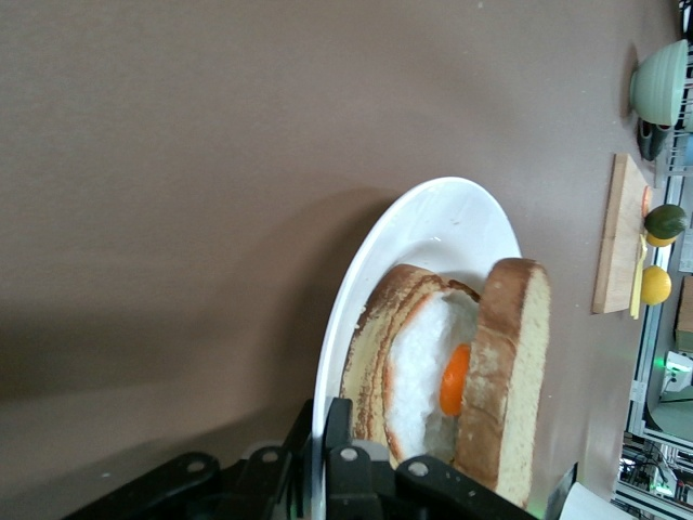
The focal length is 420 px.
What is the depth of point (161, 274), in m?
0.132
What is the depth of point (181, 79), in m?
0.129
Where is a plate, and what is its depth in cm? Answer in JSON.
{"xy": [446, 228], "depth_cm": 20.7}
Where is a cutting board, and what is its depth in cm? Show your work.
Location: (624, 221)
Edge pixels: (611, 311), (633, 161)
Size in the image = sqrt((633 - 611)**2 + (311 - 161)**2) = 152 px
Real size ~ 23.4 cm
Distance from the camera = focal length * real size / size in the image = 420 * 23.4 / 152 = 64.7 cm
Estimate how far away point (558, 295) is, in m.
0.472
